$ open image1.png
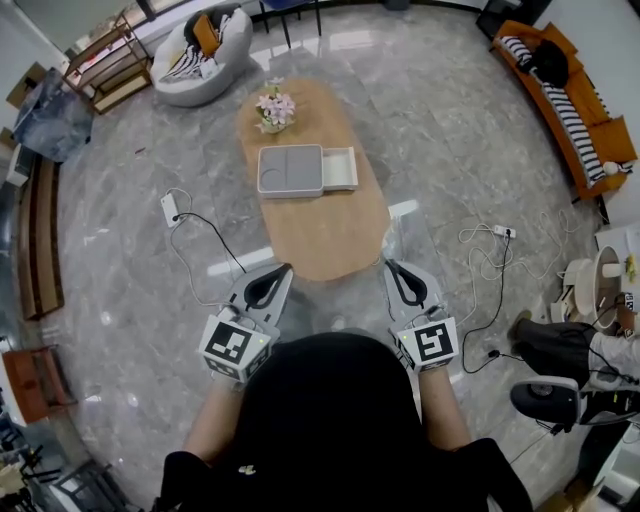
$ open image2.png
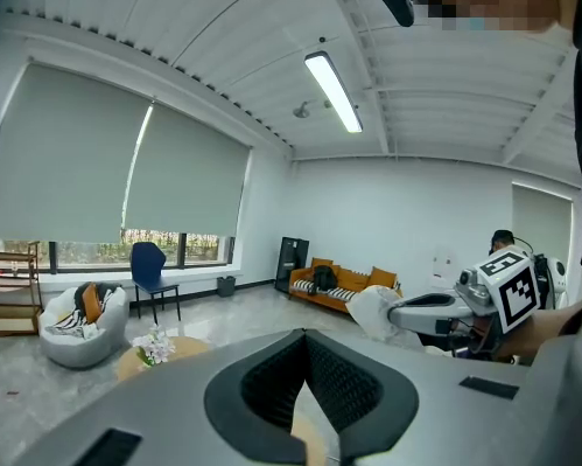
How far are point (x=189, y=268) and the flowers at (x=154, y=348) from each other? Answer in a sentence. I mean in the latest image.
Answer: It's about 2.24 metres.
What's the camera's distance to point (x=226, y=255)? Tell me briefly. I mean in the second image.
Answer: 3.18 metres or so.
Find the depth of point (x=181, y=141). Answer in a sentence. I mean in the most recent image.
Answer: The depth is 2.15 metres.
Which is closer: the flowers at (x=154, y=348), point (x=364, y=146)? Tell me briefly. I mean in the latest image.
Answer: the flowers at (x=154, y=348)
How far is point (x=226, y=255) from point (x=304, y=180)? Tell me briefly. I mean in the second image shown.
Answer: Best guess: 2.25 metres.
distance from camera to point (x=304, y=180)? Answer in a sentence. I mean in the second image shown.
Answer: It's about 3.79 metres away.
